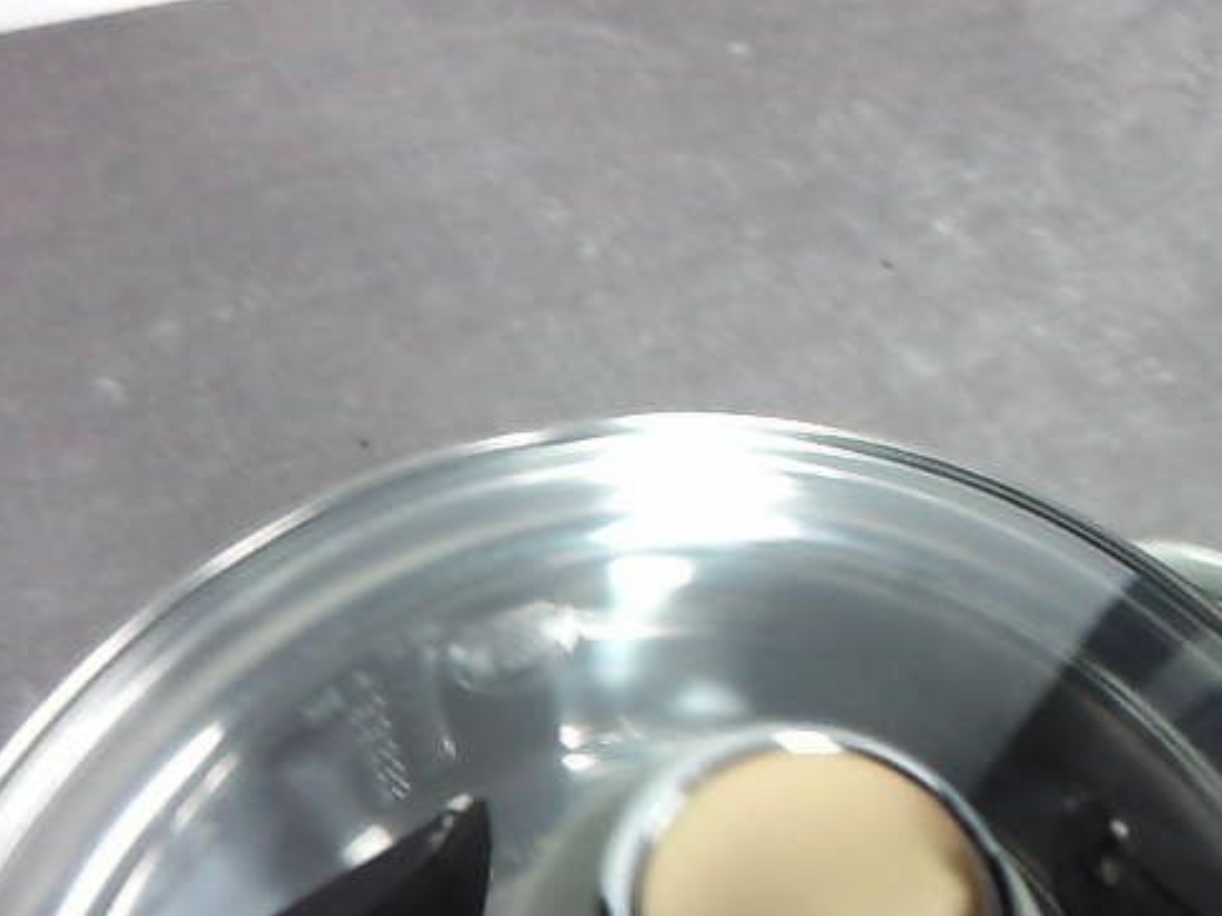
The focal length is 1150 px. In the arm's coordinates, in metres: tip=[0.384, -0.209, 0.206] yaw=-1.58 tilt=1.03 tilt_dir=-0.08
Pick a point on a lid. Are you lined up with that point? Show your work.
Lid: at (517, 623)
Spot straight below the gripper: (774, 833)
Offset right in the picture ≈ -0.044 m
Offset up in the picture ≈ 0.077 m
Picture right, in the arm's axes = (cos(yaw), sin(yaw)) = (cos(-1.58), sin(-1.58)) = (-0.009, -1.000)
Picture up, in the arm's axes = (-sin(yaw), cos(yaw)) = (1.000, -0.009)
Move = offset right × picture right + offset up × picture up = -0.044 × (-0.009, -1.000) + 0.077 × (1.000, -0.009) = (0.077, 0.043) m
Target = tip + move = (0.384, -0.209) + (0.077, 0.043) = (0.461, -0.166) m
Distance to move = √(0.077² + 0.043²) = 0.088 m
Lined up (within 0.02 m)? 0.088 ≥ 0.02, so no
